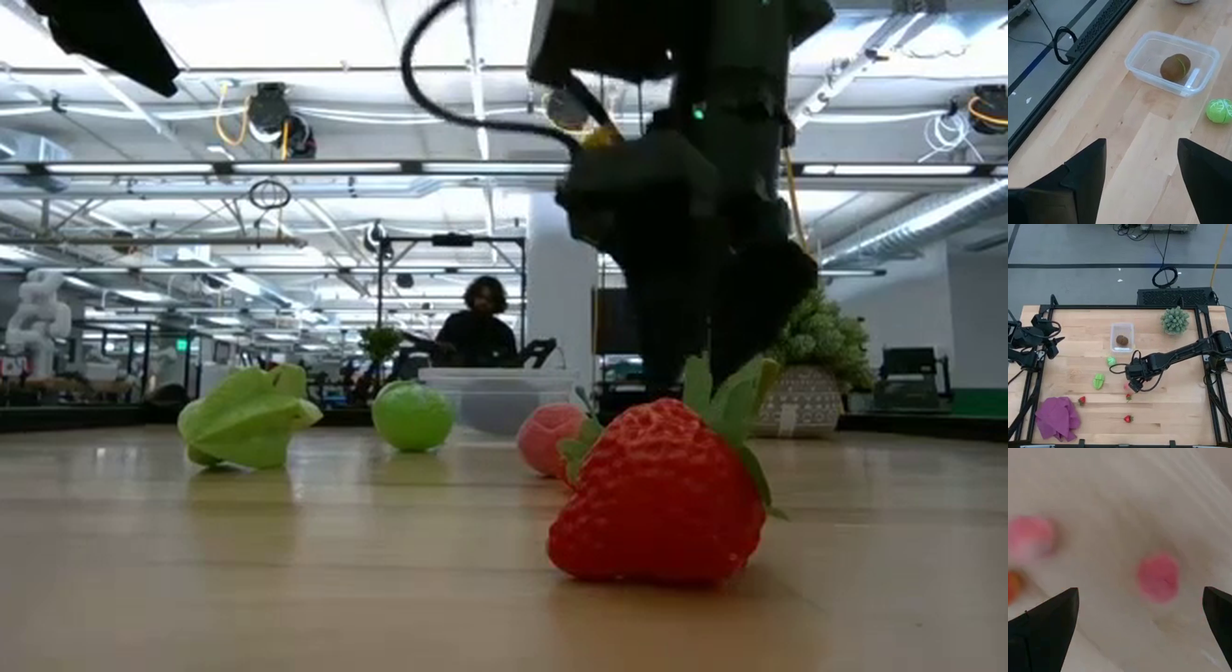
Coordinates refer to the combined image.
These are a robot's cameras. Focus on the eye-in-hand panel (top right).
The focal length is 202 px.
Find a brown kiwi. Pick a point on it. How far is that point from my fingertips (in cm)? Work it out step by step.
Where the fingertips would meet: pixel (1143, 149), depth ≈ 11.0 cm
Brown kiwi: pixel (1175, 66), depth ≈ 40.3 cm
Ahead = object depth - fingertip depth = 40.3 - 11.0 = 29.3 cm
Right of the fingertips ≈ 9.0 cm
Down from the fingertips ≈ -11.3 cm
Straight-line distance = sqrt(ahead^2 + right^2 + down^2) = sqrt(29.3^2 + 9.0^2 + (-11.3)^2) = 32.7 cm
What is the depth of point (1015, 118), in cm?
149.1
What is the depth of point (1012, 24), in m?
2.049
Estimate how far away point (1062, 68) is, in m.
1.657
